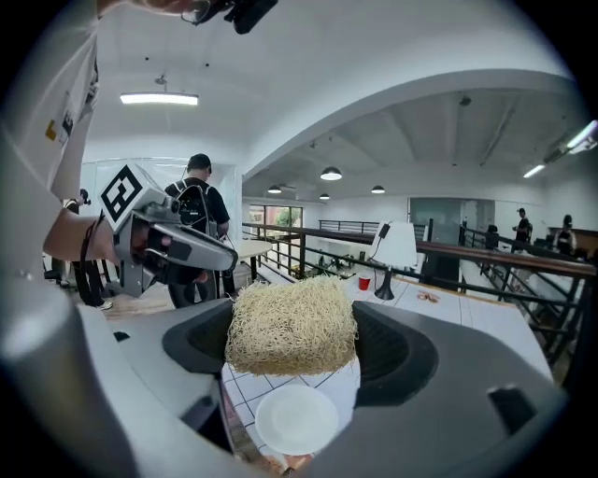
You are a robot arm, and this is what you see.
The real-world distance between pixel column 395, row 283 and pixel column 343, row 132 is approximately 339.1 cm.
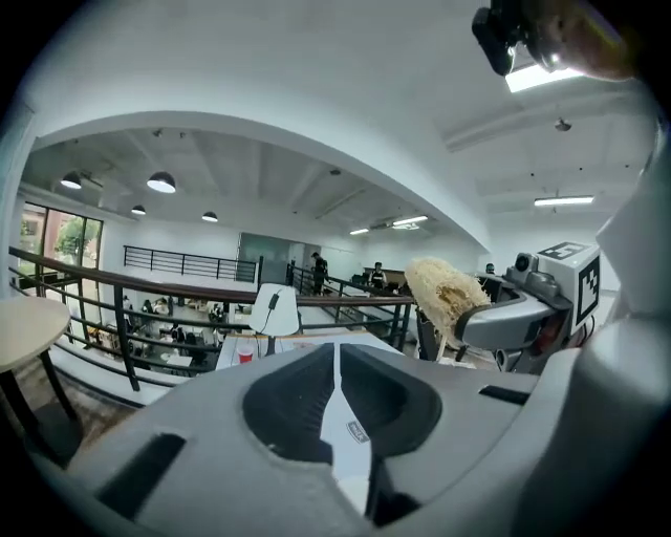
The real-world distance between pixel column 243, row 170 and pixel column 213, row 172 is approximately 78.9 cm.
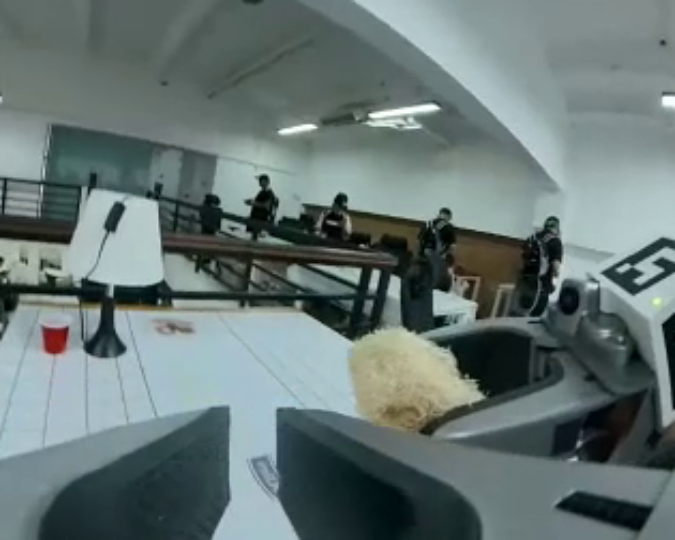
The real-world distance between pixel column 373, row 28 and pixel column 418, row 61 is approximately 41.4 cm.
